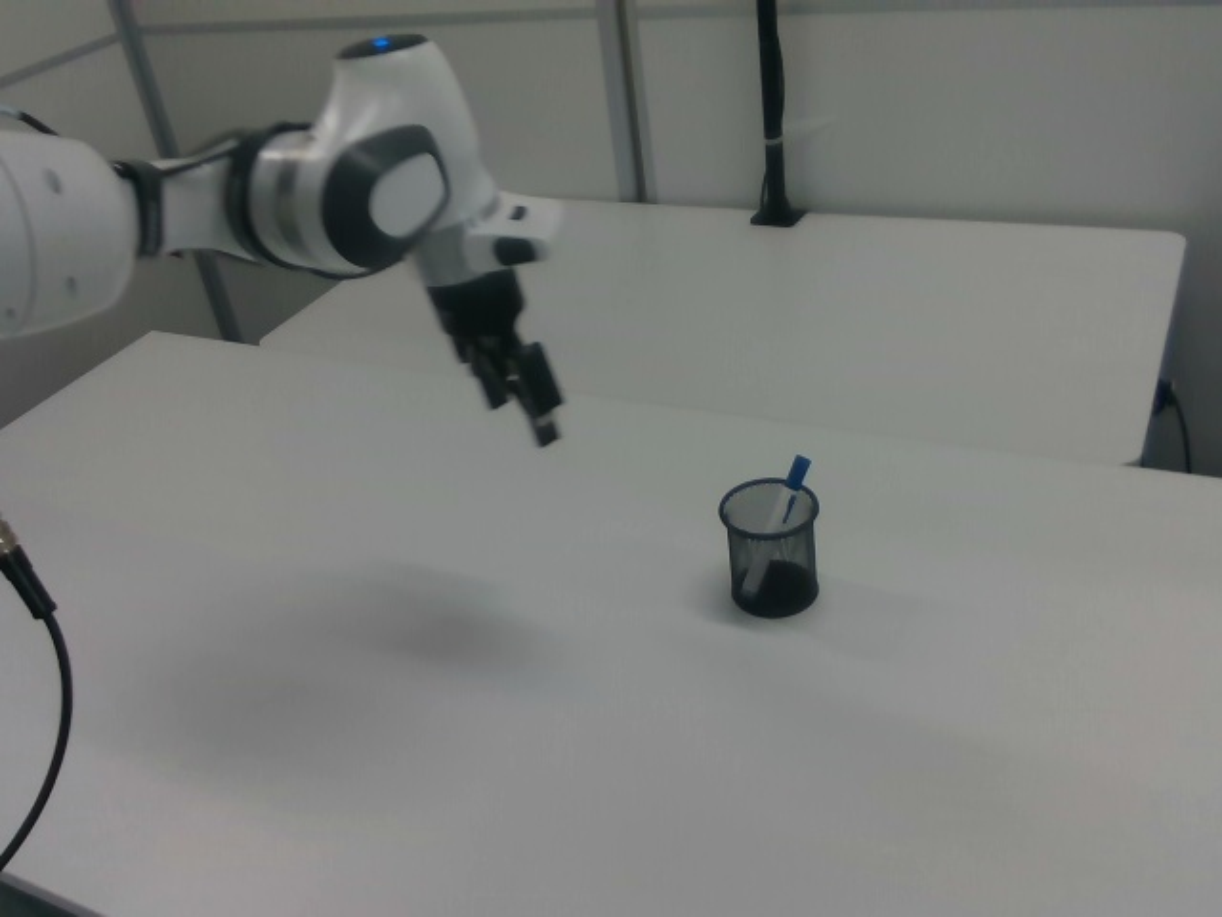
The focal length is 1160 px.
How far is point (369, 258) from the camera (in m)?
0.81
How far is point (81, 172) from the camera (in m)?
0.62
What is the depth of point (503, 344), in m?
0.94
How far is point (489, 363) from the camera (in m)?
0.96
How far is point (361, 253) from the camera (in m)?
0.80
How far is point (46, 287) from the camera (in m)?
0.60
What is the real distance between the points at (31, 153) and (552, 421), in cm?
47.2
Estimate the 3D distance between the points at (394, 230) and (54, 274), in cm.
24.9
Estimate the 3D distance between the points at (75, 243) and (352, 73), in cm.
26.9
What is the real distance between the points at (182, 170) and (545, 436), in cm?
35.1
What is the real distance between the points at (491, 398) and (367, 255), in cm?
27.9
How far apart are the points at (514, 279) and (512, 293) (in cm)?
1.3
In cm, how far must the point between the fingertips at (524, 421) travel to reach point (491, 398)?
4.5
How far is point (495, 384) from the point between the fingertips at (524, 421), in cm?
4.8
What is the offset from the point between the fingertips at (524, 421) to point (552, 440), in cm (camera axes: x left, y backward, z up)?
-2.8, 4.4, -1.8
